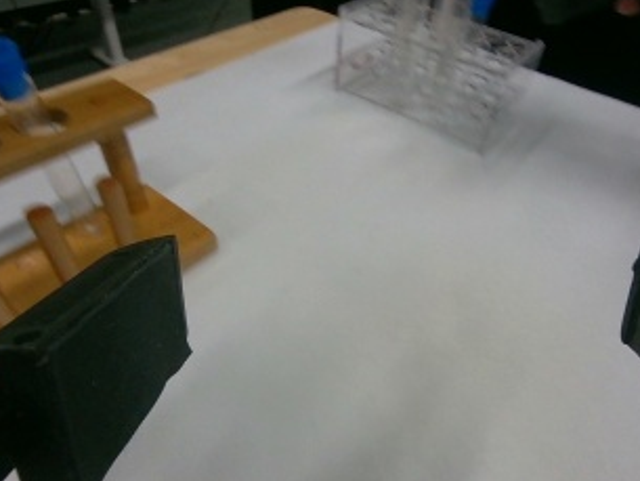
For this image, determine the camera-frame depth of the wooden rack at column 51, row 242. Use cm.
19.9 centimeters
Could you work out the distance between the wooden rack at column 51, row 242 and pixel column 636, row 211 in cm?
37.5 centimeters
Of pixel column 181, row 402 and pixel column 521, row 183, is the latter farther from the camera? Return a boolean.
True
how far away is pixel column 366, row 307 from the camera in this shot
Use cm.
25.4 centimeters
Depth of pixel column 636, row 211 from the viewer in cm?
32.4 centimeters
